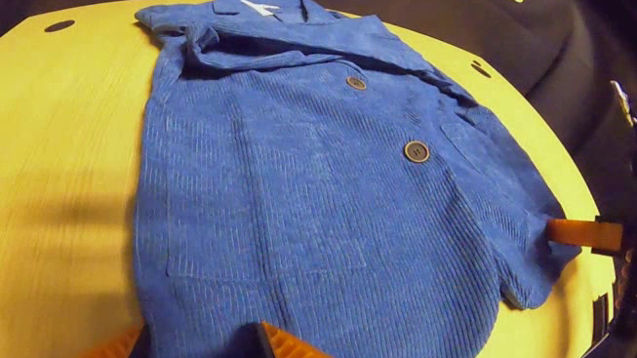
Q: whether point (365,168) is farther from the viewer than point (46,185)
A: Yep.
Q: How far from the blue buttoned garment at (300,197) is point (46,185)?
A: 15.8 cm.
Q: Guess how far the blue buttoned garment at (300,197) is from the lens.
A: 18.3 cm.
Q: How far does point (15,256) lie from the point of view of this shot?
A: 10.1 cm.
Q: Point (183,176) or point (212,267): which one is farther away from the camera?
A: Point (183,176).
